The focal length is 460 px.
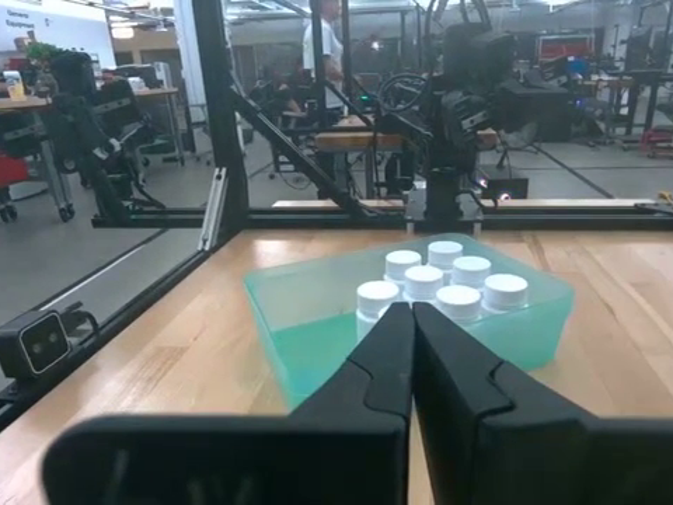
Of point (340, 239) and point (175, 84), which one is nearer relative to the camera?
point (340, 239)

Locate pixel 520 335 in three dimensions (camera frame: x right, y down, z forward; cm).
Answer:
(15.0, 6.8, 36.3)

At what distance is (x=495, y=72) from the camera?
0.56 metres

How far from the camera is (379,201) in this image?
88.7cm

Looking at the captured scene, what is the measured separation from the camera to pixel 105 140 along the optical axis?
0.73 metres

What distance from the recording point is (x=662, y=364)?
1.241 feet

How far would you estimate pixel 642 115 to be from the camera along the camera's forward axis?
14.013 feet

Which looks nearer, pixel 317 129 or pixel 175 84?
pixel 317 129

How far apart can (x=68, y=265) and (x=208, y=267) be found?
2680 mm

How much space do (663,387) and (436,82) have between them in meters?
0.47

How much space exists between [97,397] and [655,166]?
4.97m

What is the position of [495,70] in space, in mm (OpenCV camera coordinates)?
(197, -225, 555)

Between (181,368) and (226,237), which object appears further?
(226,237)

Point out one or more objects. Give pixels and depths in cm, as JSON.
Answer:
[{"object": "basket", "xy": [296, 330], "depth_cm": 47.7}]

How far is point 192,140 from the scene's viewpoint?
4.64m

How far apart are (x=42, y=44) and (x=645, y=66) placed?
17.802ft

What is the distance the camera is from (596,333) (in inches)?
16.92

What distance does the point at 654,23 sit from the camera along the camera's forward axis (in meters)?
4.01
